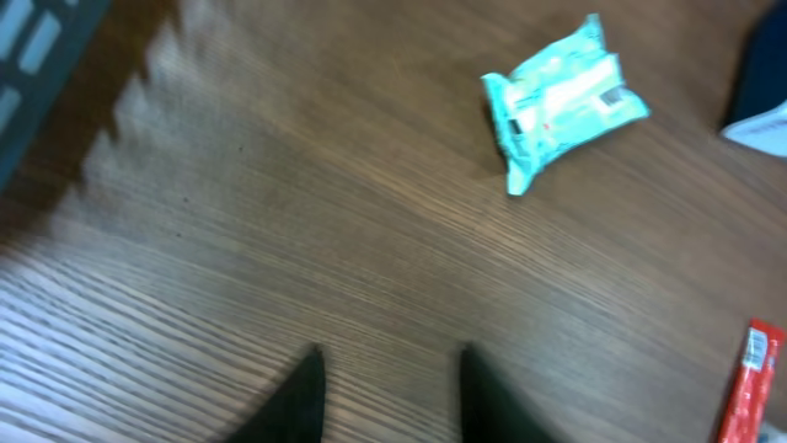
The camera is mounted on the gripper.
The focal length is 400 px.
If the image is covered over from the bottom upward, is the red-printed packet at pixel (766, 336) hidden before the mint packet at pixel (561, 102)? Yes.
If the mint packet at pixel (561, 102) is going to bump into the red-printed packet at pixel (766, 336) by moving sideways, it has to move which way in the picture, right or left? Right.
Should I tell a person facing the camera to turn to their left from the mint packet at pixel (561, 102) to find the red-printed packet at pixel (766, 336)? Yes.
